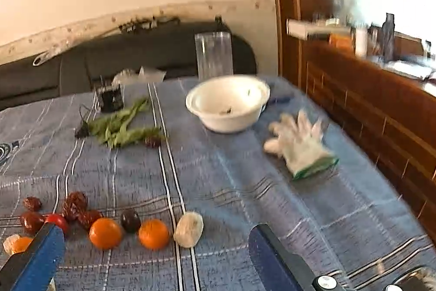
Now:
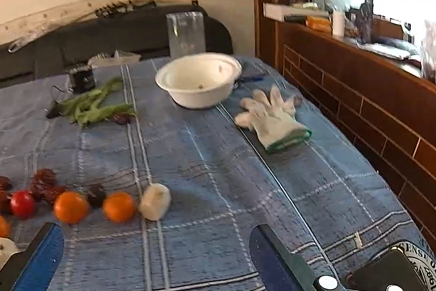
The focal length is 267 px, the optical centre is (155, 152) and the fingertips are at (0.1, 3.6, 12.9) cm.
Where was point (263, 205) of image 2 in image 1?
[292, 234]
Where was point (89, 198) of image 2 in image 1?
[123, 224]
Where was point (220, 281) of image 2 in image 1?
out of view
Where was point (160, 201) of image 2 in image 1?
[194, 230]
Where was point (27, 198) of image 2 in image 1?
[60, 221]
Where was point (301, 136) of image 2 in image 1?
[328, 163]
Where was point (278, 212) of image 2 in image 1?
[307, 241]
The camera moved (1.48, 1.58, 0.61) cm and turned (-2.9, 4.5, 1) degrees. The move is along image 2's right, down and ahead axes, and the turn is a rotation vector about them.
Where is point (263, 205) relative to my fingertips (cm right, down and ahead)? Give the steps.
In image 1: (292, 234)
Lens distortion: too large to triangulate
Depth by eye ≈ 24.1 cm
Right of the camera ≈ 10.4 cm
Down from the camera ≈ 5.1 cm
From the fingertips = (right, down, depth) - fingertips = (10.4, 5.1, 24.1) - (0.1, 3.6, 12.9) = (10.3, 1.5, 11.2) cm
Between the fingers? no
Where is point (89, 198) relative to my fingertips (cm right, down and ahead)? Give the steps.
In image 1: (123, 224)
Lens distortion: too large to triangulate
Depth by eye ≈ 27.6 cm
Right of the camera ≈ -7.1 cm
Down from the camera ≈ 4.9 cm
From the fingertips = (right, down, depth) - fingertips = (-7.1, 4.9, 27.6) - (0.1, 3.6, 12.9) = (-7.2, 1.3, 14.7) cm
Between the fingers? no
